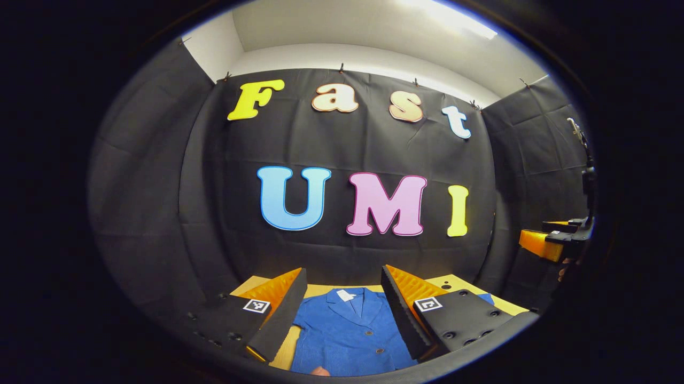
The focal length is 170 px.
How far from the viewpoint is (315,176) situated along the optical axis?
73.3cm

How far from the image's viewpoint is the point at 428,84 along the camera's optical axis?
0.765m

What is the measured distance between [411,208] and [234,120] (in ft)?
3.478

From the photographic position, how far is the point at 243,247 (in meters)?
0.717

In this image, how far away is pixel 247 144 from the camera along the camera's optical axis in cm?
72.0

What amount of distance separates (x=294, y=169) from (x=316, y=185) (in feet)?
0.419

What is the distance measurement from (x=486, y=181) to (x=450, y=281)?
2.281ft

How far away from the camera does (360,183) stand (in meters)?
0.736

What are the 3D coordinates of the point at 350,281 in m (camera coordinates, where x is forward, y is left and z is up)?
(0.738, -0.038, -0.469)

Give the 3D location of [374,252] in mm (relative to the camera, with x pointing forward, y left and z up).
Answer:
(743, -147, -292)

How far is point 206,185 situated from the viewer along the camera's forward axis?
0.702 m

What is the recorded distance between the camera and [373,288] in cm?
70.7

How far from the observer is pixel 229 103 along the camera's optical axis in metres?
0.702

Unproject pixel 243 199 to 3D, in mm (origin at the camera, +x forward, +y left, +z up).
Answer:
(719, 472, -14)

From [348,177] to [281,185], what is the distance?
297 millimetres

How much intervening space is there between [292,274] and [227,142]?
90.9 centimetres

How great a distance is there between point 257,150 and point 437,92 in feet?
3.702

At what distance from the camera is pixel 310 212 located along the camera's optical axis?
0.729m
